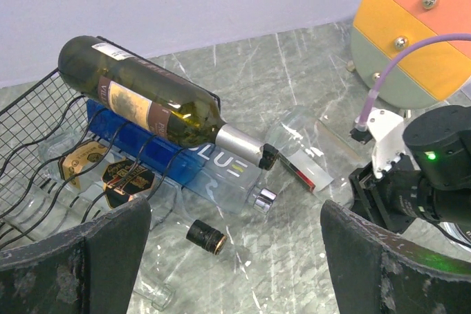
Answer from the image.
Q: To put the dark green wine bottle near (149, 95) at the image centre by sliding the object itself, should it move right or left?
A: Right
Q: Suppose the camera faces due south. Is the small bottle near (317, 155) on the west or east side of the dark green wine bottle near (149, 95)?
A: West
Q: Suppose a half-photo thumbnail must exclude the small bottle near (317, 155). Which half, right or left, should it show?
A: Left
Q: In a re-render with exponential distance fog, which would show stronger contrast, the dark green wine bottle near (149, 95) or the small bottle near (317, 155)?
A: The dark green wine bottle
